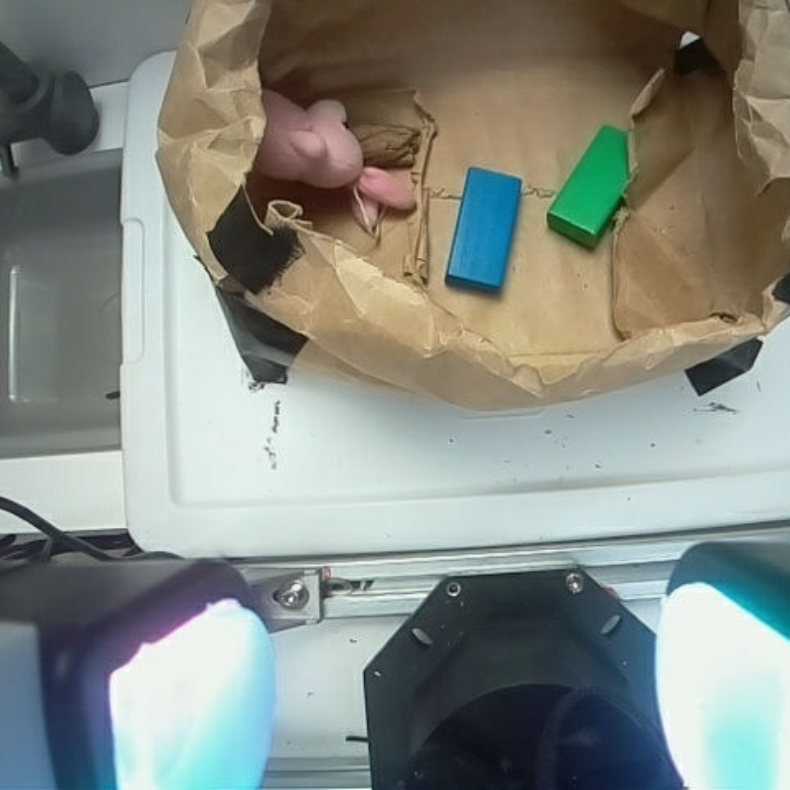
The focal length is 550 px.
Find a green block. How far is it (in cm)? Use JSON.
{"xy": [588, 201], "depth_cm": 28.1}
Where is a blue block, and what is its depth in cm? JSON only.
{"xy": [484, 229], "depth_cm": 28.2}
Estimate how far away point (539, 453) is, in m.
0.29
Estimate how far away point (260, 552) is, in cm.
28.8
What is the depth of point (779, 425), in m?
0.28
